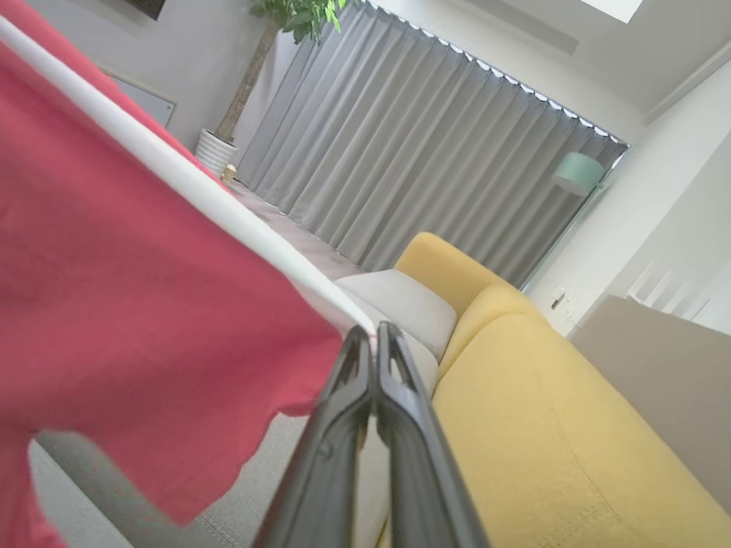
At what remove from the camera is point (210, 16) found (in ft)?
9.31

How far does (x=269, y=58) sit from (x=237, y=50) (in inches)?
16.42

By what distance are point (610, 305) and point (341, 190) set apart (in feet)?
9.37

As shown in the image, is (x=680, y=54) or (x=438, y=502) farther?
(x=680, y=54)

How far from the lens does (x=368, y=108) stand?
371.5 centimetres

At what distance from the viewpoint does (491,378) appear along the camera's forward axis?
0.73 meters

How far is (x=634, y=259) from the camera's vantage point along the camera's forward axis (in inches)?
56.33

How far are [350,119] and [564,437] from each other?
12.339ft

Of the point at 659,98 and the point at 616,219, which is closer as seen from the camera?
the point at 616,219

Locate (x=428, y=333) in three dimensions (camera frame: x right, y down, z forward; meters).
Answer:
(0.268, 0.258, 1.623)

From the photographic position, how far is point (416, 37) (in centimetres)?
356.1

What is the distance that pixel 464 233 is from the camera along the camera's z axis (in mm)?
3519

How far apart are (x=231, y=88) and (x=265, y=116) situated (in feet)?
2.19

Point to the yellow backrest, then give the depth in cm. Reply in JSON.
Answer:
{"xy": [571, 445], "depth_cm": 38.7}

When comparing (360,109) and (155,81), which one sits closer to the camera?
(155,81)

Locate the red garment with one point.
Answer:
(65, 249)

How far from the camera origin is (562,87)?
10.531 feet

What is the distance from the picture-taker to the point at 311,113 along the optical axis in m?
3.87

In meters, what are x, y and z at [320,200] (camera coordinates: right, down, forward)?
(-0.443, -0.719, 3.884)
